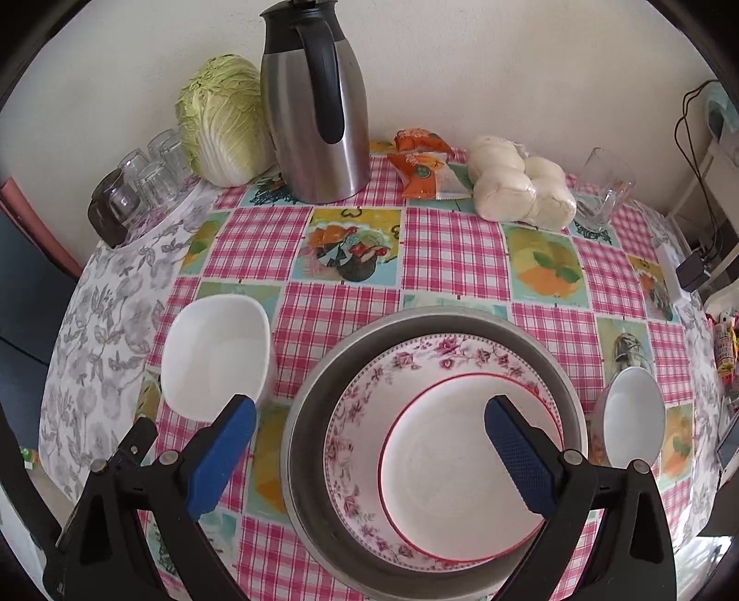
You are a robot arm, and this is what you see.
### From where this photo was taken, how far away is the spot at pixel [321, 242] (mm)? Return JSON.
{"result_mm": 325}

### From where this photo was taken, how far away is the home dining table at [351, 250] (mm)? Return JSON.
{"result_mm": 317}

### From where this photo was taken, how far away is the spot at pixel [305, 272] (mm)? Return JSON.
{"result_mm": 306}

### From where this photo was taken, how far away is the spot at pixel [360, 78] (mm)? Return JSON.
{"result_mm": 241}

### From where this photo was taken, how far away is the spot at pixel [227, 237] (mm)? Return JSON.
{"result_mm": 338}

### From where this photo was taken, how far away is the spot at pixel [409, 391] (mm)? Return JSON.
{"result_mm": 220}

